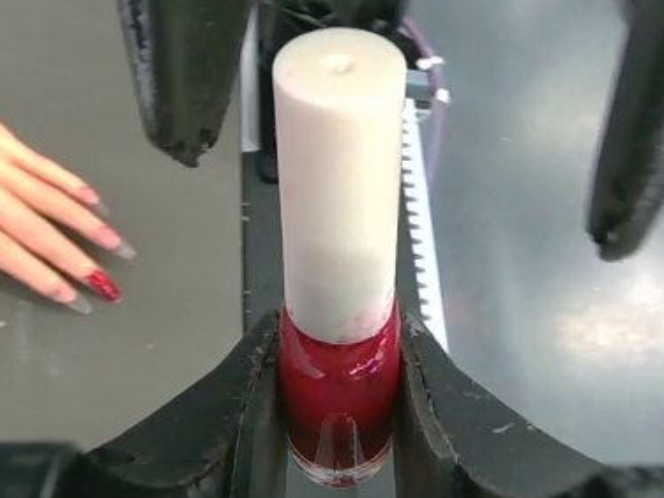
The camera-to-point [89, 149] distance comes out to 0.433 metres.
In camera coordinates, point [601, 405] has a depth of 0.451 metres.
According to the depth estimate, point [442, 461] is 0.075 metres from the camera.
